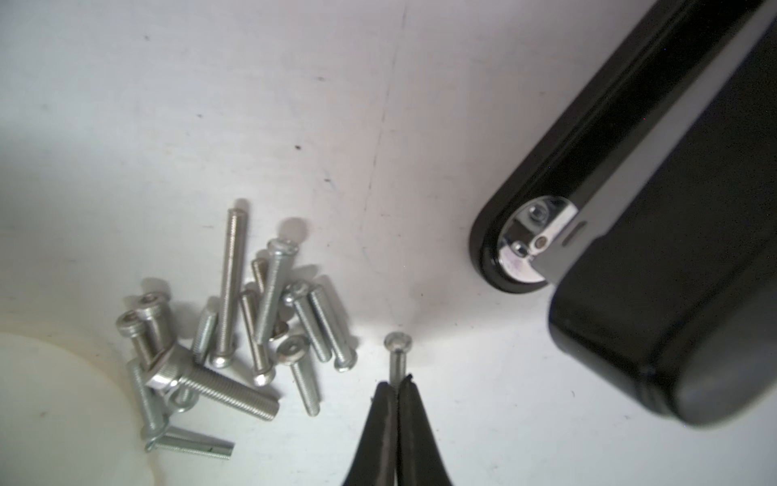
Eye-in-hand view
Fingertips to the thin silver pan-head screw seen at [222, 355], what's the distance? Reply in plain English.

Estimated at 2.5 in.

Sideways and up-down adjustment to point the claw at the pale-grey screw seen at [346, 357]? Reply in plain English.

The move is 0.7 in left and 0.1 in up.

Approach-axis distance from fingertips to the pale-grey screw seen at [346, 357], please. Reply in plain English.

Around 0.5 in to go.

